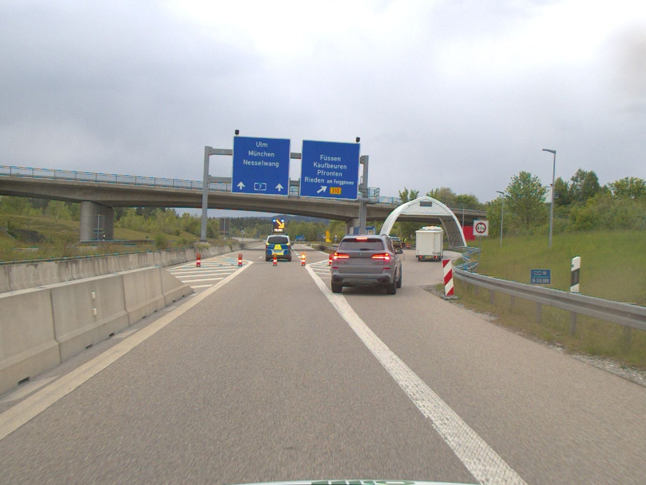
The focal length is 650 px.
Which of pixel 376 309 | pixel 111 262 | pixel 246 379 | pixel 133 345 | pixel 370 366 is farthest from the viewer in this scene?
pixel 111 262

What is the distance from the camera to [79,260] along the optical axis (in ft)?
69.5

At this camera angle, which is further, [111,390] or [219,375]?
[219,375]

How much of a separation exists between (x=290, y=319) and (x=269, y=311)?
170cm

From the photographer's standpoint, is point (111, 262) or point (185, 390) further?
point (111, 262)

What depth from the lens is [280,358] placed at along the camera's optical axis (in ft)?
28.3

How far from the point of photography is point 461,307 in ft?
53.1

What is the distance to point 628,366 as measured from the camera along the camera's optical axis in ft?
27.6

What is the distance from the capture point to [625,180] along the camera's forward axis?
2990 inches

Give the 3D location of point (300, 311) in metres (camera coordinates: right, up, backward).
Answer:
(-0.50, -1.48, -14.79)

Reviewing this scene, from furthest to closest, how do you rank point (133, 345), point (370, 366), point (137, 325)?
1. point (137, 325)
2. point (133, 345)
3. point (370, 366)

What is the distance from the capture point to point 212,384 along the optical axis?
7063 millimetres

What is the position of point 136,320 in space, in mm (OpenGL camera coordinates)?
(-3415, -1356, -11962)

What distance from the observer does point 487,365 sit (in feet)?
26.9

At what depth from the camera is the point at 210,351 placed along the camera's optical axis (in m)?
9.09

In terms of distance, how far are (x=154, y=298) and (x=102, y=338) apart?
4.17 meters

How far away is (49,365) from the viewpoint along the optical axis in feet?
24.8

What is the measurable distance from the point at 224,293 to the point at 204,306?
409cm

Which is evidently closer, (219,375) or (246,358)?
(219,375)

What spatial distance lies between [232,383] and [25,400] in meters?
2.02

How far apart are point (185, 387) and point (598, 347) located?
604 cm

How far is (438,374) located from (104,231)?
255ft

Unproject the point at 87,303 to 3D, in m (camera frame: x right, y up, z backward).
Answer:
(-3.36, -0.82, -9.31)
